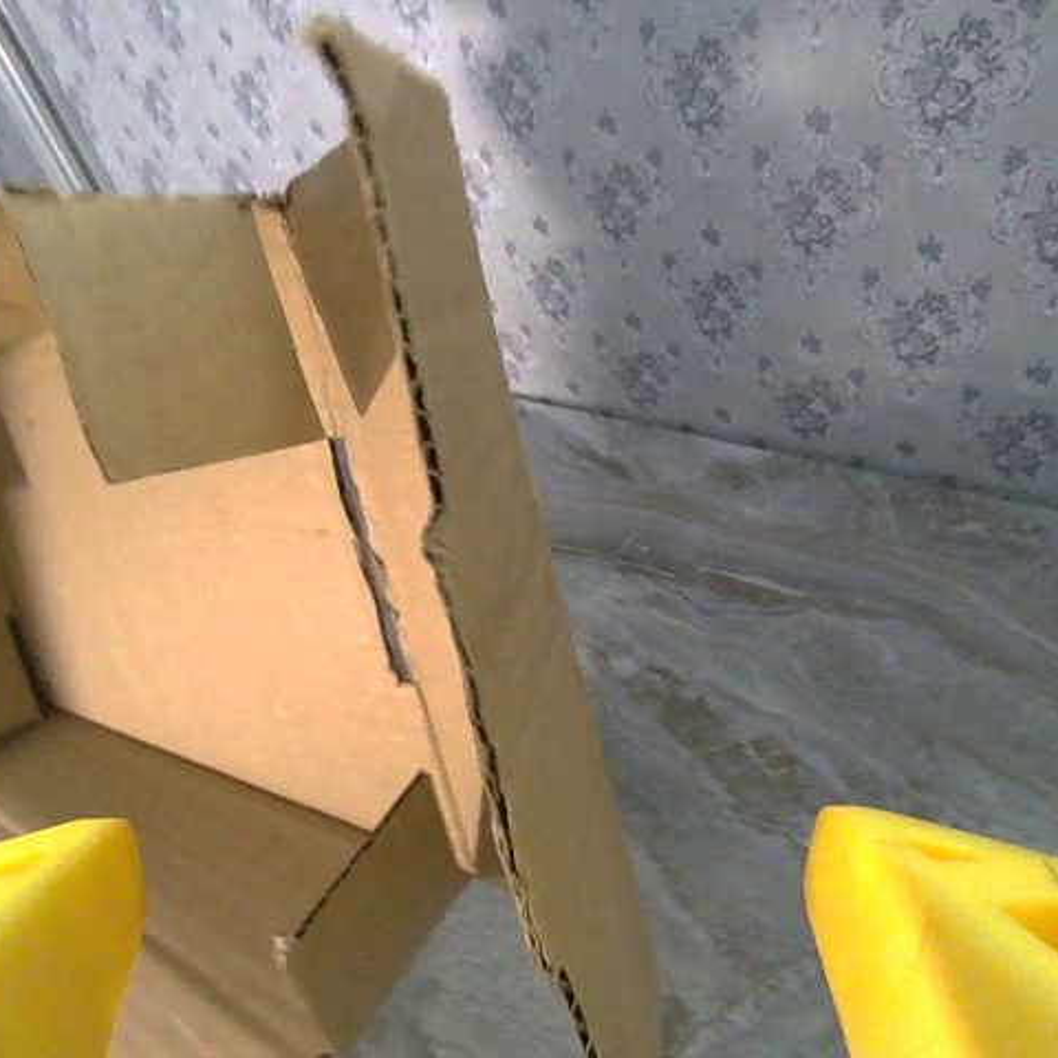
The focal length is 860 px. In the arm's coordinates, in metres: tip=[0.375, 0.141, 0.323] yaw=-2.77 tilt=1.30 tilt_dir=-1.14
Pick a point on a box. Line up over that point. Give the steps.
Box: pixel (270, 638)
Spot straight below the gripper: below the picture
Offset right in the picture ≈ -0.076 m
Offset up in the picture ≈ 0.117 m
Picture right, in the arm's axes = (cos(yaw), sin(yaw)) = (cos(-2.77), sin(-2.77)) = (-0.932, -0.363)
Picture up, in the arm's axes = (-sin(yaw), cos(yaw)) = (0.363, -0.932)
Move = offset right * picture right + offset up * picture up = -0.076 * (-0.932, -0.363) + 0.117 * (0.363, -0.932) = (0.113, -0.081) m
New position = tip + move = (0.375, 0.141) + (0.113, -0.081) = (0.488, 0.060) m
Distance to move = sqrt(0.113^2 + (-0.081)^2) = 0.139 m
Lined up to begin with (within 0.02 m)? 0.139 >= 0.02, so no
